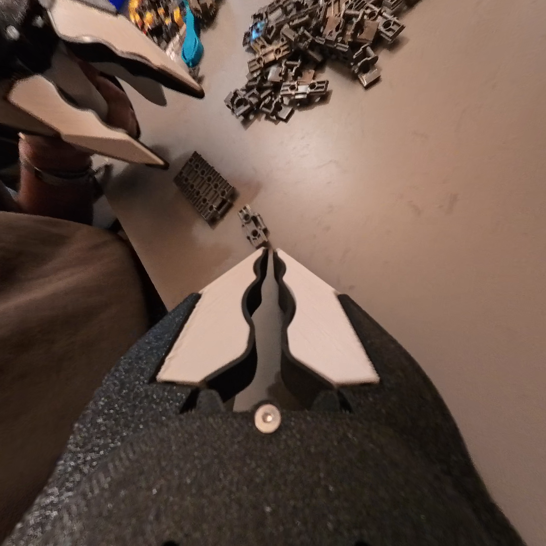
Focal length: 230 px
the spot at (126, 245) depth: 25 cm
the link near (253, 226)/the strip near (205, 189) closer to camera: the link
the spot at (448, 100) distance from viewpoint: 14 cm
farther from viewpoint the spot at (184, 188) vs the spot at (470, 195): the spot at (184, 188)
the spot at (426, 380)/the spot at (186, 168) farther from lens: the spot at (186, 168)
